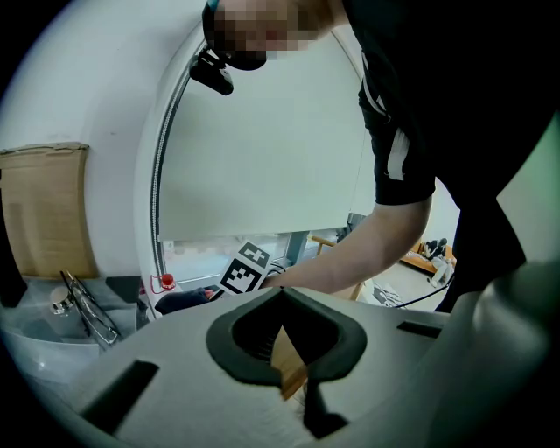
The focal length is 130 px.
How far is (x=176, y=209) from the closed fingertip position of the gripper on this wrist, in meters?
0.426

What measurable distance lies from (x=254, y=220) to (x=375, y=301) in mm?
1347

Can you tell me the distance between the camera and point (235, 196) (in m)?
0.488

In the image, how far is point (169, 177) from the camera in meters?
0.314

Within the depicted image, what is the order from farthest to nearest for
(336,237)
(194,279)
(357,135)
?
(336,237)
(357,135)
(194,279)

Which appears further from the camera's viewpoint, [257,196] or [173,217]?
[257,196]

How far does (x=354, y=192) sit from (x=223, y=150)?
1.547 meters

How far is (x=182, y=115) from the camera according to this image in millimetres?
276

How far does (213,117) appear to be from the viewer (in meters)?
0.340

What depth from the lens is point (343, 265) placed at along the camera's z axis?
21.9 centimetres

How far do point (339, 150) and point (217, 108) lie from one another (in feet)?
3.153

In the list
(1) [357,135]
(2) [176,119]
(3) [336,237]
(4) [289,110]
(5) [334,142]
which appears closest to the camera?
(2) [176,119]

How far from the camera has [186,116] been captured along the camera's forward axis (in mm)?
285

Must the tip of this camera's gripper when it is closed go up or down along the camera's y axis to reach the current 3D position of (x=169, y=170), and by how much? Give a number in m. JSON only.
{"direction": "up", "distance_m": 0.207}

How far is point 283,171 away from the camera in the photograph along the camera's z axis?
24.16 inches

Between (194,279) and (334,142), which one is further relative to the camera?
(334,142)

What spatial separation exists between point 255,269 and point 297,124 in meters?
0.703

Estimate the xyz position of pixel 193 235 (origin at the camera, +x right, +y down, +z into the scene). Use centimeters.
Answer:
(-30.1, 4.9, 41.3)

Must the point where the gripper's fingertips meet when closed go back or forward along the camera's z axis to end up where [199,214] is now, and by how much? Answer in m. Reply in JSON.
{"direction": "forward", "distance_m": 0.300}

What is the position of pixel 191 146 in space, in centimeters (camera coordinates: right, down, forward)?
(-27.4, -23.3, 32.9)

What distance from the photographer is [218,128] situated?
1.193 feet

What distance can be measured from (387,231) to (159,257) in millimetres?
654

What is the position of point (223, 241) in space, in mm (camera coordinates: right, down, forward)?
(-465, 158, 1031)

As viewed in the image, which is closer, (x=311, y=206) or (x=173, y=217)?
(x=173, y=217)

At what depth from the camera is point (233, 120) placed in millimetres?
385

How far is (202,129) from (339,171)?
1030mm

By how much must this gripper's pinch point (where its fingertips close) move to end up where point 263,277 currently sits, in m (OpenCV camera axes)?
(-0.034, 0.035, 0.087)
